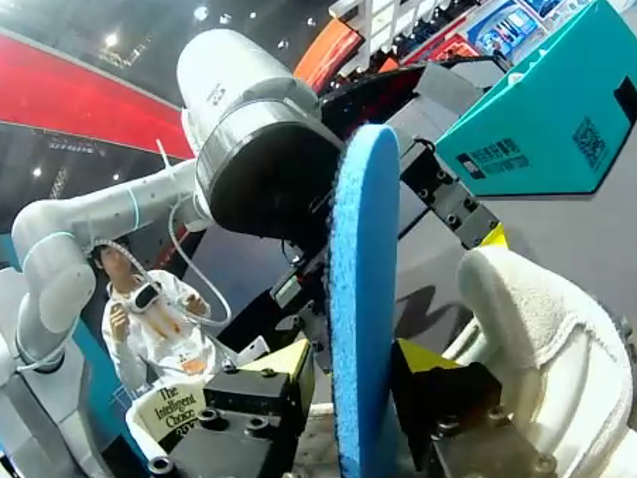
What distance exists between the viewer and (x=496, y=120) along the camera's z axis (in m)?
0.286

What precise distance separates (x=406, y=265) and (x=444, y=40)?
757.1 centimetres

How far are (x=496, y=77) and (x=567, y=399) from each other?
315.4 cm

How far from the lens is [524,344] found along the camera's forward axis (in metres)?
0.061

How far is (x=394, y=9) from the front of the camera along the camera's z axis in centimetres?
561.1

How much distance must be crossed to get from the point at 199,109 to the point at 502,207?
43.2 centimetres

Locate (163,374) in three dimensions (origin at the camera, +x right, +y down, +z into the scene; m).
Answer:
(-0.653, 0.549, 1.025)

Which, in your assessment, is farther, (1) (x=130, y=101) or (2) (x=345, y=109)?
(1) (x=130, y=101)

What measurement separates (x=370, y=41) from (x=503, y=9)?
11.671ft

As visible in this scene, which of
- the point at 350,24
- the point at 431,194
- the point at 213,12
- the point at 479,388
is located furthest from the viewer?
the point at 350,24

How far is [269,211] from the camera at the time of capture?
15.9 centimetres

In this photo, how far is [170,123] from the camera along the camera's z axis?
5489 mm

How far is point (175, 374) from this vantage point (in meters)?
1.021

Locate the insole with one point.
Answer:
(363, 276)

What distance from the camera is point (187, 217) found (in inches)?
25.36

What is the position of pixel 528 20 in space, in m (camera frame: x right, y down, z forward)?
(4.779, -5.225, 4.308)

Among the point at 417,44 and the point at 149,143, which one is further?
the point at 417,44

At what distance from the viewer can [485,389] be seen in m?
0.065
